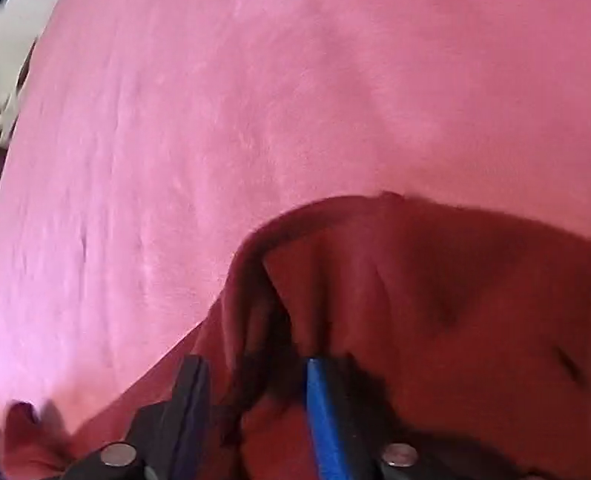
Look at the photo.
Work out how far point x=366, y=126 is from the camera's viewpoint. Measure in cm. ~15.7 centimetres
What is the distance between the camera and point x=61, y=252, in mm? ~381 millimetres
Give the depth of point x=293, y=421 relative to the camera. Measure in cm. ~14.3 centimetres
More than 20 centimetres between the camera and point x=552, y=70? No
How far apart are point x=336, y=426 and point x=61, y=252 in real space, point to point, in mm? ~371 millimetres
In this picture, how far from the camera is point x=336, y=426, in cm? ~8.5 centimetres
